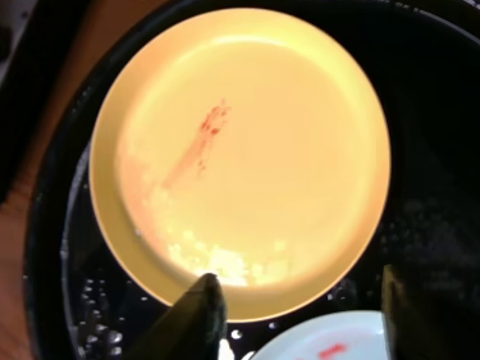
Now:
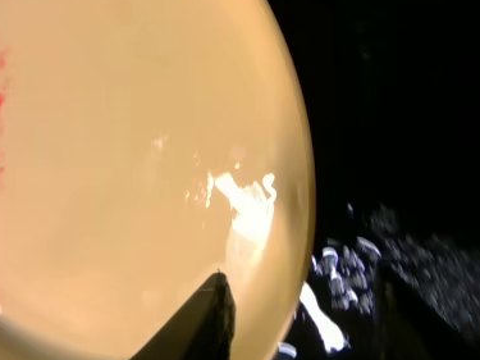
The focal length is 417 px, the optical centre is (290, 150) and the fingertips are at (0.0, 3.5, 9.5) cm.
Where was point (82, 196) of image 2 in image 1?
[253, 192]
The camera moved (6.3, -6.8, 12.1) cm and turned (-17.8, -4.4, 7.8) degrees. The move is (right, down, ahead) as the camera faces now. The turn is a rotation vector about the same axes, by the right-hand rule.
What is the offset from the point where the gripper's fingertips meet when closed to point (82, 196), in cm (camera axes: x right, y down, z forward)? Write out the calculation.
Same point in image 1: (253, 192)
Lens distortion: small
Corrected for the turn = (253, 192) rotated by (17.8, 4.4, -7.8) degrees = (282, 64)
Parallax in x = 282 - 82 = 200 px
Pixels from centre = 282 - 290 = -8 px
Depth = (focal length * move right - pixels from centre * move ahead) / parallax = (417 * 6.3 - (-8) * 12.1) / 200 = (2627.1 - (-96.8)) / 200 = 2723.9 / 200 = 13.6 cm
Right of the camera = (x - centre x) * depth / focal length = (82 - 290) * 13.6 / 417 = -6.8 cm
Down from the camera = (y - centre y) * depth / focal length = (196 - 150) * 13.6 / 417 = 1.5 cm
Offset = (right, down, depth) - fingertips = (-6.8, 1.5, 13.6) - (0.0, 3.5, 9.5) = (-6.8, -2.0, 4.1) cm
Between the fingers? no
